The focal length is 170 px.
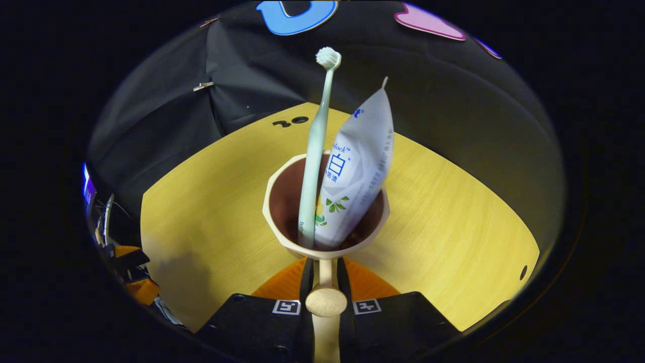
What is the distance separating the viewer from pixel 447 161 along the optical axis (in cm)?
28.4

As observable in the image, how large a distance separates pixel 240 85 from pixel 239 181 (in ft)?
2.05

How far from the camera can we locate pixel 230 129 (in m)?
0.76

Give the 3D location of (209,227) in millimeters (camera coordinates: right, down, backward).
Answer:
(-192, 80, -214)

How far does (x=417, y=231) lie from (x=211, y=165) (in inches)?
18.51

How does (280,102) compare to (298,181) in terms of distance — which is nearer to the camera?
(298,181)

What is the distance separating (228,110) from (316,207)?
35.14 inches

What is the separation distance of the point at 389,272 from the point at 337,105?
0.51m

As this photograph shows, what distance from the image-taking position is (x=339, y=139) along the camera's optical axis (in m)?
0.08

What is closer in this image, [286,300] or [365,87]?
[286,300]

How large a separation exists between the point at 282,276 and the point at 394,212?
182 mm

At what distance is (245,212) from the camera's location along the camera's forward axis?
0.23 m

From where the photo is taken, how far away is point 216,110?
0.67 meters

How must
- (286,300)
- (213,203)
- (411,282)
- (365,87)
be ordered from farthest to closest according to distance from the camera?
(365,87) → (213,203) → (411,282) → (286,300)

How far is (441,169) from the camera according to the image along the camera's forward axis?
0.27 metres

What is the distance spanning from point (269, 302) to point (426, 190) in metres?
0.28

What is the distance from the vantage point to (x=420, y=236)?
0.19 m

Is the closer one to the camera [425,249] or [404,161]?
[425,249]

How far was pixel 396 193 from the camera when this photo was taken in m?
0.24

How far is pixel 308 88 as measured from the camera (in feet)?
1.49

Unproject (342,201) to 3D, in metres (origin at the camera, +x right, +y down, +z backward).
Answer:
(0.011, 0.010, -0.094)

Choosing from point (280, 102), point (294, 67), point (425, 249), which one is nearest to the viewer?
point (425, 249)

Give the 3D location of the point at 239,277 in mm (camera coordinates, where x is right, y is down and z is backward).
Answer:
(-112, 137, -161)
